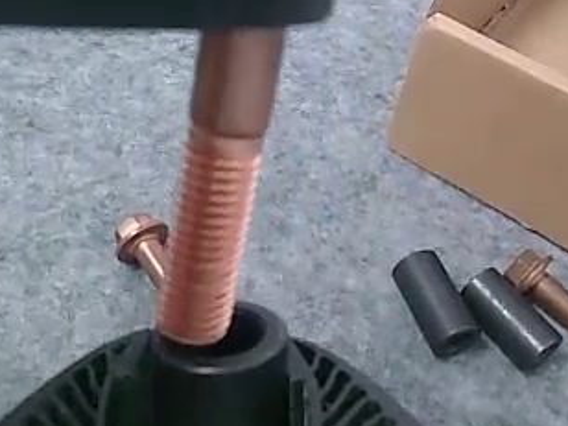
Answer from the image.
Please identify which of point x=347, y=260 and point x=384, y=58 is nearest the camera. point x=347, y=260
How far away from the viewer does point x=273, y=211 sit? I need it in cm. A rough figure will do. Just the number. 32
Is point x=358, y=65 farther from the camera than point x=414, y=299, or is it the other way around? point x=358, y=65
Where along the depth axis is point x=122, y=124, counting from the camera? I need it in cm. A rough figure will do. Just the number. 34
